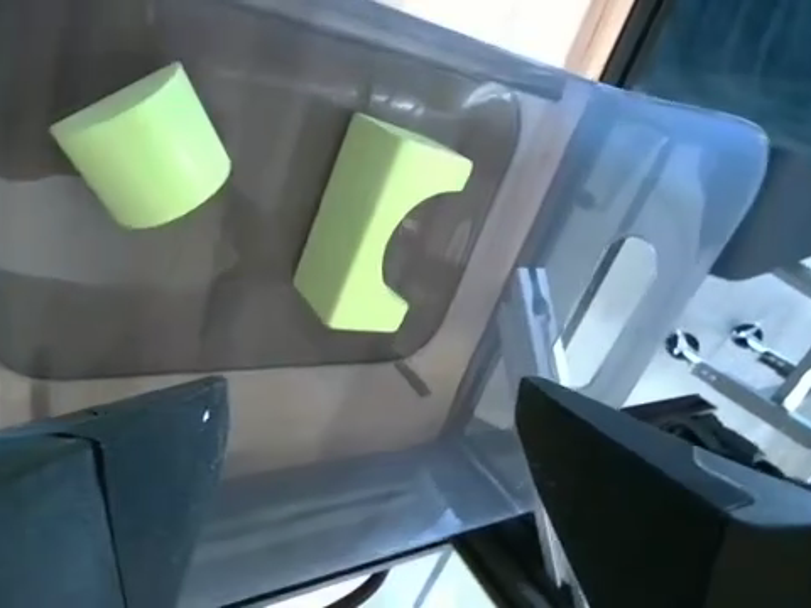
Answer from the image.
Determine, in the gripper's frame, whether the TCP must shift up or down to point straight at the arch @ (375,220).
up
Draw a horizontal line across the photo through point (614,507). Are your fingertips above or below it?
above
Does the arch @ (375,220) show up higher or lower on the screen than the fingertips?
higher
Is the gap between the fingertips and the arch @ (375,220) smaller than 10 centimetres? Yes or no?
yes
